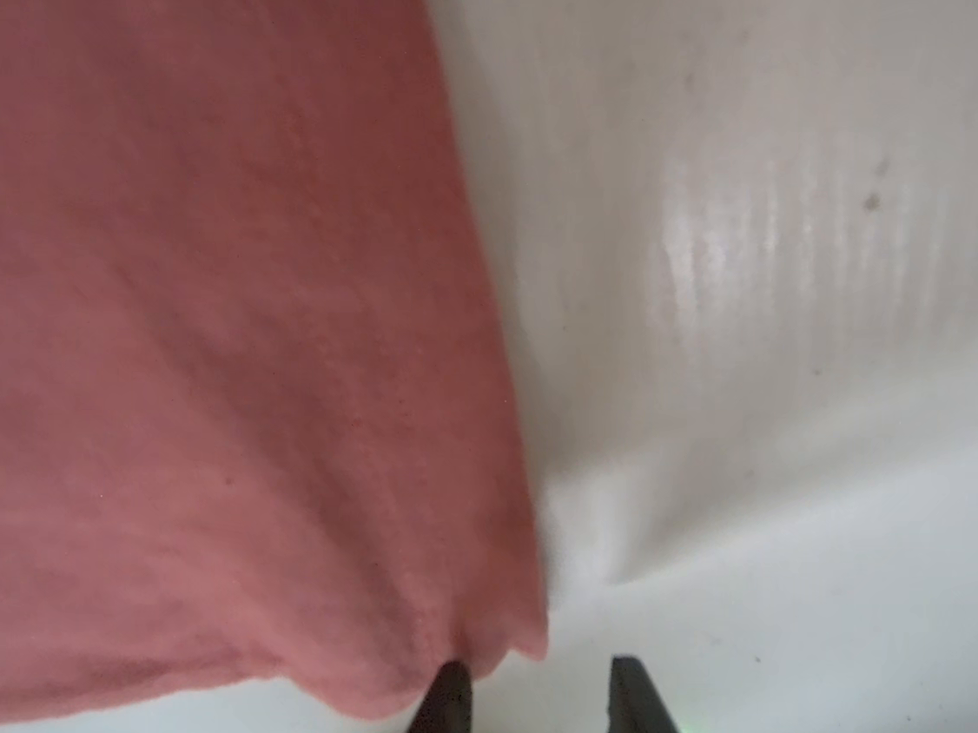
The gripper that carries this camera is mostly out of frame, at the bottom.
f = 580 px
What's the move from fingertips to the pink cloth at x=106, y=442, per gripper axis? Answer: left 5.5 cm, up 4.5 cm and forward 0.2 cm
